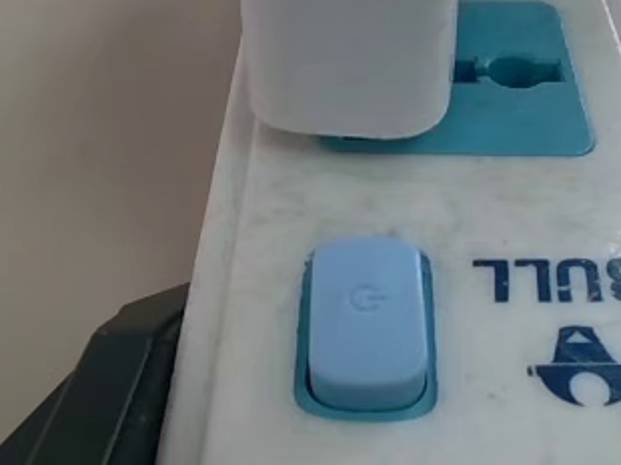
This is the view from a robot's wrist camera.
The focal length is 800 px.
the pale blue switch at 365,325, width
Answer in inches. 0.4 in
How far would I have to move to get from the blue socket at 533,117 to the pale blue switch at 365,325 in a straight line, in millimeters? 38 mm
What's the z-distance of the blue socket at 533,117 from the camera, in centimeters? 9.7 cm
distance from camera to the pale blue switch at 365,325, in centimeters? 7.4 cm
